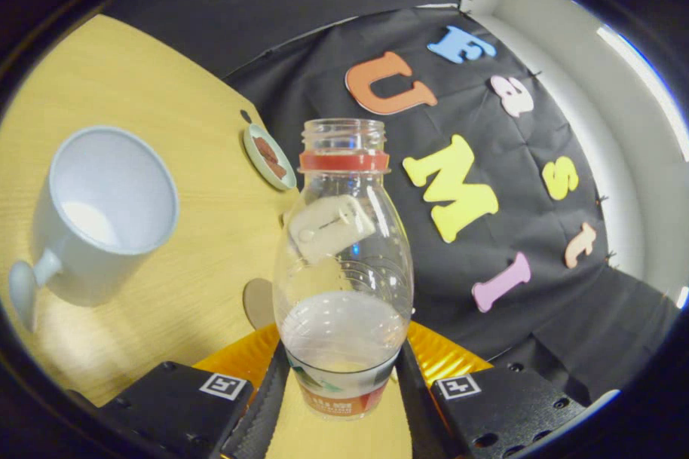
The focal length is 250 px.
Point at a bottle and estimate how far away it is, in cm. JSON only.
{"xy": [343, 267], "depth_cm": 8.8}
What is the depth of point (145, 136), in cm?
25.8
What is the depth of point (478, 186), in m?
0.814
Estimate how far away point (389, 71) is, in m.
0.801
